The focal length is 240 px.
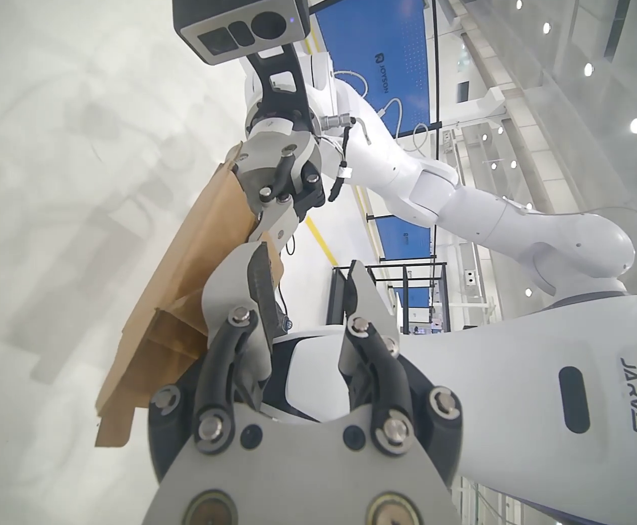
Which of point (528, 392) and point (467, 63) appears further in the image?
point (467, 63)

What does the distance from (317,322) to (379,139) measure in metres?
2.027

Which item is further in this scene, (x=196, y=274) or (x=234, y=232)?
(x=234, y=232)

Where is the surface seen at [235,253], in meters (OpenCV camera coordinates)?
(-0.039, -0.004, 0.111)

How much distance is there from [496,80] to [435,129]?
3298 mm

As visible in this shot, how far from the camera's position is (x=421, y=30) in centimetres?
217.0

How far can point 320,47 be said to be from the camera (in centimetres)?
245.2

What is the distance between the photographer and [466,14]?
4.826 m

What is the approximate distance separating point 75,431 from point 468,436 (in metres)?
0.439

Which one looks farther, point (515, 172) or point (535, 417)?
point (515, 172)

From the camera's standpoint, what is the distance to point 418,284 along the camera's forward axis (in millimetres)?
3587

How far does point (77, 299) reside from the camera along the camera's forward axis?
0.647ft

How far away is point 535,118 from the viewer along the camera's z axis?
4242 millimetres

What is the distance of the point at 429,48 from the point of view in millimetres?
2332

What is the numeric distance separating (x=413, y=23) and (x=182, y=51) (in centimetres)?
283.1

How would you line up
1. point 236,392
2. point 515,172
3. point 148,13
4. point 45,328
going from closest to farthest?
point 236,392, point 45,328, point 148,13, point 515,172

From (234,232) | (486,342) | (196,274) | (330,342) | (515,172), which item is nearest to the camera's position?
(196,274)

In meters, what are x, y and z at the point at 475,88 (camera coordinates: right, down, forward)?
(3.257, -3.599, 4.934)

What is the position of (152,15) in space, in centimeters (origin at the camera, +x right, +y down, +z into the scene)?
(-20.7, -31.2, 26.7)

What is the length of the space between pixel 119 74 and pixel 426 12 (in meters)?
2.995

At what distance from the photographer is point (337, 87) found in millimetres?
286

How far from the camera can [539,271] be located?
0.419 metres

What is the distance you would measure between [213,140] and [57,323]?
1.030ft
